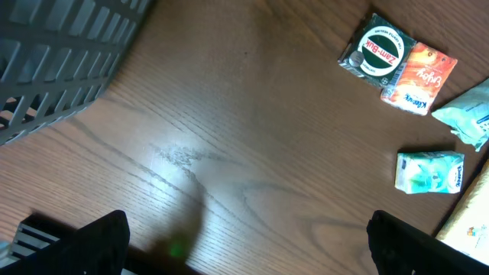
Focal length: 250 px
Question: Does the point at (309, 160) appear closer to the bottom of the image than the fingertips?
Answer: No.

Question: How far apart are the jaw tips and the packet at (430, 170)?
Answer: 0.327 m, roughly.

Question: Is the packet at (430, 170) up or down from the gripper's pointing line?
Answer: Move down.

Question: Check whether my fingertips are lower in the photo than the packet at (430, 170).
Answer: Yes.

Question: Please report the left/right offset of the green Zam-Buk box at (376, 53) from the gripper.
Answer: Roughly 0.152 m right.

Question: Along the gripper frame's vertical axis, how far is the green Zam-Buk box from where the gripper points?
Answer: Jog 0.034 m up.

